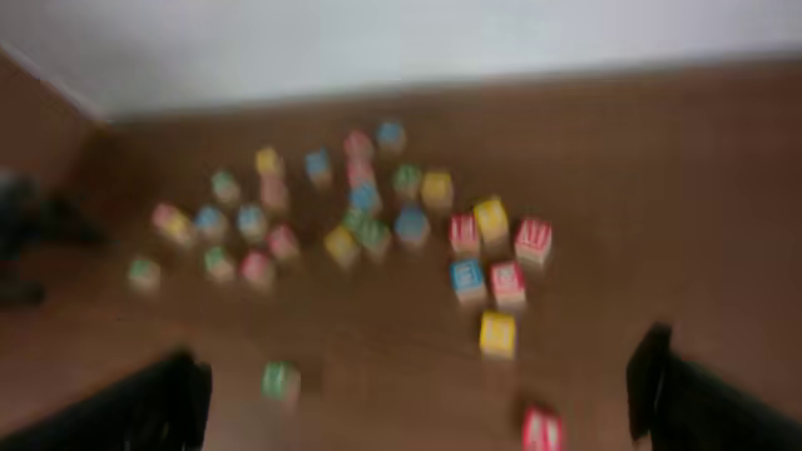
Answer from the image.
Prompt: How do I reposition the tool tip sideways and up or down so it's aimed at the green cube at (x=278, y=378), in cm?
Response: left by 13.3, then down by 27.1

Prompt: Tell me how far into the scene the green cube at (x=278, y=378) sits, measured from the camera. I need it in cm. Leave out the unit.
Response: 44.8

